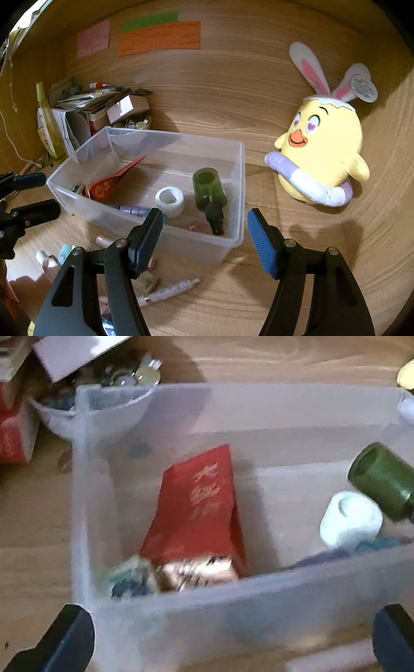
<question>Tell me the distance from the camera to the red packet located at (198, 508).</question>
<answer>236 millimeters.</answer>
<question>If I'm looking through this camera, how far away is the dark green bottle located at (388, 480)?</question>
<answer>266 millimeters.</answer>
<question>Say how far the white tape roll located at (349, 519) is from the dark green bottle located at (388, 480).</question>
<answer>51 millimeters.</answer>
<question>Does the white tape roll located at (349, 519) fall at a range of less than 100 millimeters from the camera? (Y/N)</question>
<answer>N.</answer>
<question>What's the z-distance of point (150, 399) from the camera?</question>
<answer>254 millimeters.</answer>
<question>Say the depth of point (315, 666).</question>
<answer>185 millimeters.</answer>
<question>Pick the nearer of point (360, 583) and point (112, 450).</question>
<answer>Point (360, 583).</answer>
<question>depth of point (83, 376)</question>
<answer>276 millimeters.</answer>
